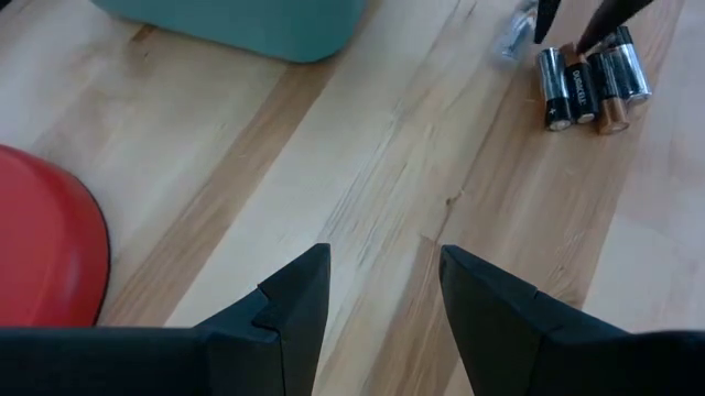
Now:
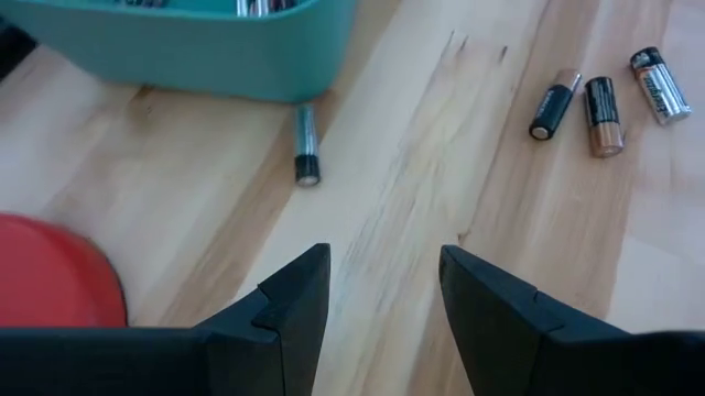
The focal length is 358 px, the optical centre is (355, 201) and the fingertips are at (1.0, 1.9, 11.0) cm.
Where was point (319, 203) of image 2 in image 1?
[310, 158]
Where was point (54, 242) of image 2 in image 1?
[44, 180]
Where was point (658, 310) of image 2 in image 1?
[637, 292]
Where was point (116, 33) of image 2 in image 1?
out of view
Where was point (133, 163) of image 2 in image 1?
[126, 105]
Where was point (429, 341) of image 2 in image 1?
[407, 301]
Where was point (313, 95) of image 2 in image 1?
[320, 58]
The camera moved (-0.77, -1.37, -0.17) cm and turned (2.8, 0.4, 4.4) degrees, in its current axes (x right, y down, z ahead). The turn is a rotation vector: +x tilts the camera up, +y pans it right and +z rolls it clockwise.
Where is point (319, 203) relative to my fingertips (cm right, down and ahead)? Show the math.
Match in image 1: (310, 158)
Lens distortion: small
Corrected for the turn = (310, 158) rotated by (-2.8, -0.4, -4.4) degrees = (305, 179)
Parallax in y = 179 - 203 = -24 px
Pixels from centre = 179 - 201 = -22 px
Depth = (focal length · move down - pixels from centre · move ahead) / parallax = (358 · (-1.37) - (-22) · (-0.17)) / (-24) = (-490.46 - 3.74) / (-24) = -494.2 / (-24) = 20.6 cm
Right of the camera = (x - centre x) · depth / focal length = (319 - 355) · 20.6 / 358 = -2.1 cm
Down from the camera = (y - centre y) · depth / focal length = (203 - 201) · 20.6 / 358 = 0.1 cm
Offset = (right, down, depth) - fingertips = (-2.1, 0.1, 20.6) - (1.0, 1.9, 11.0) = (-3.1, -1.8, 9.6) cm
Would closing now pinch that exact spot? no
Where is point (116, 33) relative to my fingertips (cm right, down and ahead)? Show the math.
Match in image 1: out of view, so can't triangulate
Depth by eye ≈ 18.0 cm
Right of the camera ≈ -12.2 cm
Down from the camera ≈ -8.6 cm
Offset = (right, down, depth) - fingertips = (-12.2, -8.6, 18.0) - (1.0, 1.9, 11.0) = (-13.2, -10.5, 7.0) cm
Would closing now pinch that exact spot? no
